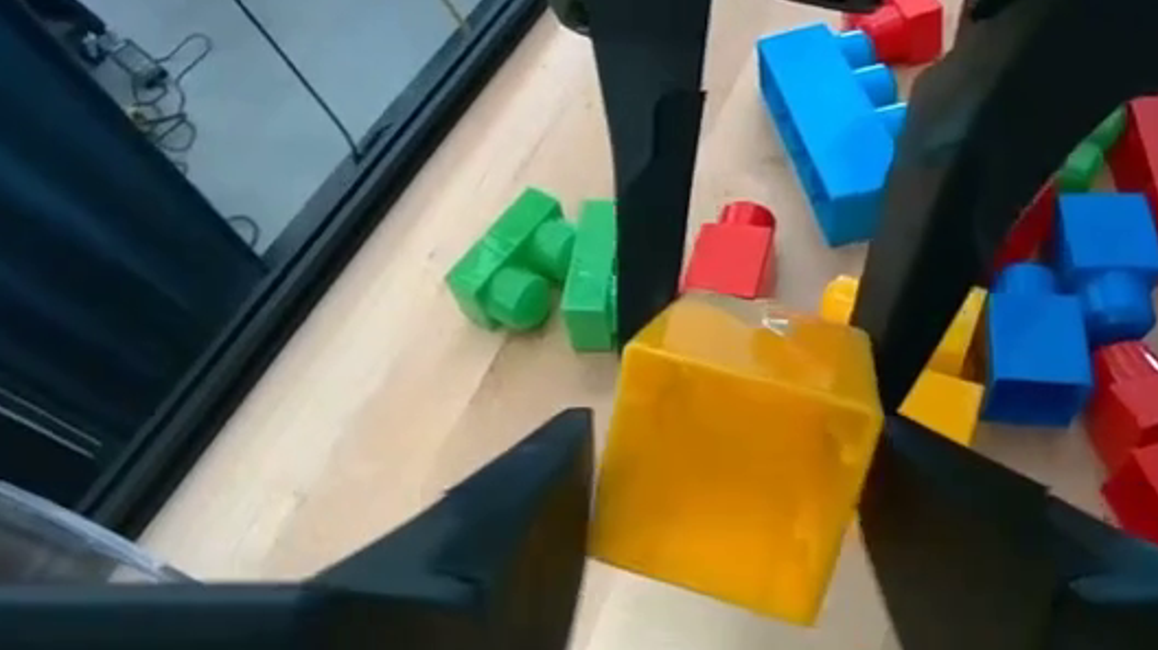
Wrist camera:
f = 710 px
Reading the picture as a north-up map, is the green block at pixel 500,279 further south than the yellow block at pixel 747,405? No.
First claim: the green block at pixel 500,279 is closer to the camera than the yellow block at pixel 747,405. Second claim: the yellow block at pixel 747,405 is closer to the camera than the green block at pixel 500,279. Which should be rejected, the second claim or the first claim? The first claim.
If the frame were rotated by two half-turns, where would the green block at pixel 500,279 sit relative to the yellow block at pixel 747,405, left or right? Left.
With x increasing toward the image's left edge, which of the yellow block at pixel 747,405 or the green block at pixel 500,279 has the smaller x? The yellow block.
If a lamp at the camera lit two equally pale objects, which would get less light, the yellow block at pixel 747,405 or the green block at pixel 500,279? The green block.
